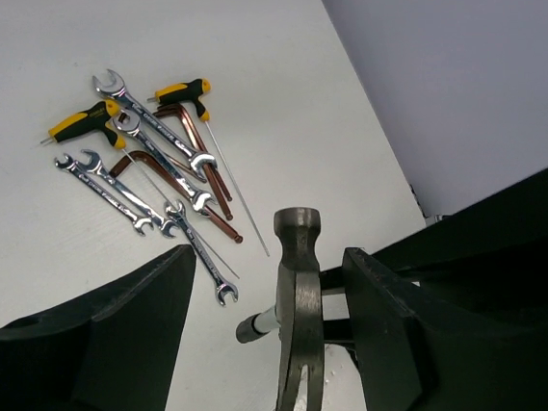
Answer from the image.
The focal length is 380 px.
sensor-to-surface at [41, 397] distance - 61 mm
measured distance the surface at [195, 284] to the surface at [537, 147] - 596 mm
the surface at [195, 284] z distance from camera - 449 mm
